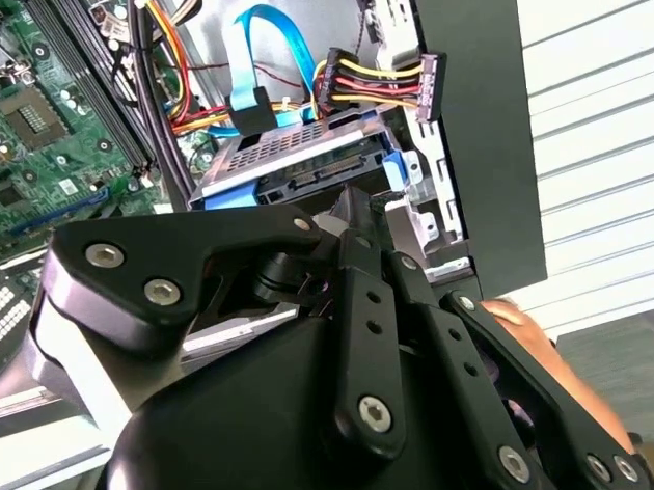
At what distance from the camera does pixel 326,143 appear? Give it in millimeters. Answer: About 203 mm
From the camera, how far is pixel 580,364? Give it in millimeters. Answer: About 1645 mm
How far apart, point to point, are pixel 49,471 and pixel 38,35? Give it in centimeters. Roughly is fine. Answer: About 57 cm
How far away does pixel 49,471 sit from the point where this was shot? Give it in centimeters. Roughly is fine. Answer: About 56 cm
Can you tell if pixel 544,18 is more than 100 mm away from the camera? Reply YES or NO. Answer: YES
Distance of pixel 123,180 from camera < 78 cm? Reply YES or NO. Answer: YES
